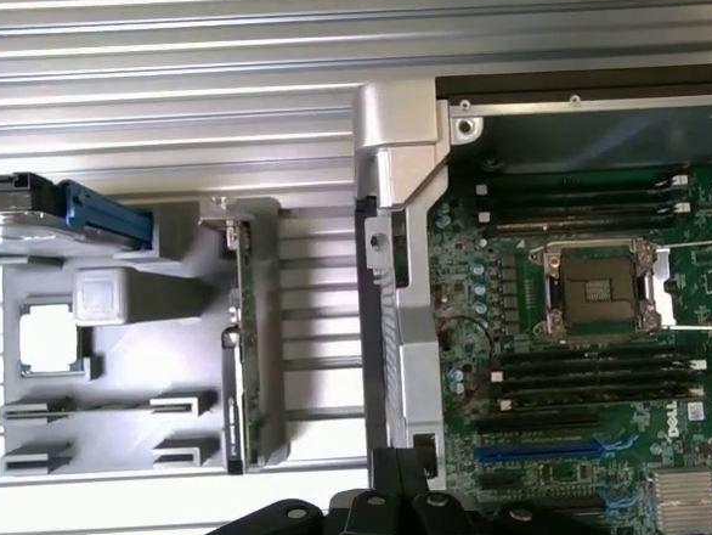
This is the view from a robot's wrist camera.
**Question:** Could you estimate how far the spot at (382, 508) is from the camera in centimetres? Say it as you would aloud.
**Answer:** Ten centimetres

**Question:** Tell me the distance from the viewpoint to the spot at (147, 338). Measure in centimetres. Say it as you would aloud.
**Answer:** Thirty-seven centimetres

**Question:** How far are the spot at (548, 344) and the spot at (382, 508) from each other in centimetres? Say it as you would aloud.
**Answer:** Twenty-nine centimetres

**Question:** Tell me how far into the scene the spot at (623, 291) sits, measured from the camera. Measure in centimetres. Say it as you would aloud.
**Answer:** Thirty-six centimetres

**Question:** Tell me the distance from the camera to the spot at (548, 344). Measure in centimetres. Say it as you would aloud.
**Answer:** Thirty-six centimetres

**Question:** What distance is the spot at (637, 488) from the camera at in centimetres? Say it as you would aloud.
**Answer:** Thirty-five centimetres

